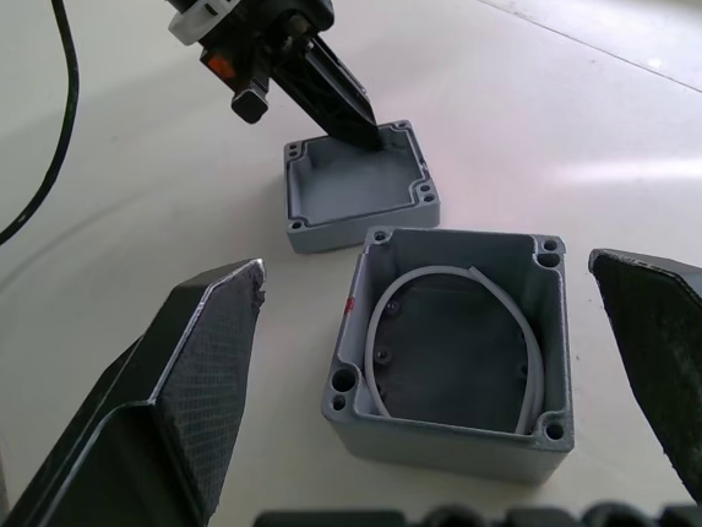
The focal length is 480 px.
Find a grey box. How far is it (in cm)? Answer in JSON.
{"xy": [450, 376], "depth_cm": 18.0}
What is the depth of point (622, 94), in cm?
28.8
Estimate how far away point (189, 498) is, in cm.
6.7
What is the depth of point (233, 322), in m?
0.084
